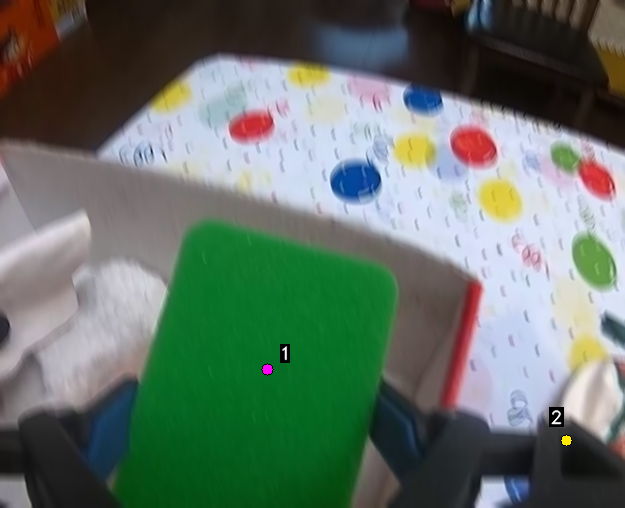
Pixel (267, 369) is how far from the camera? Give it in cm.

13 cm

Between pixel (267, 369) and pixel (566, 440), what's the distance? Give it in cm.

8 cm

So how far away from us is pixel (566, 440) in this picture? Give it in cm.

9 cm

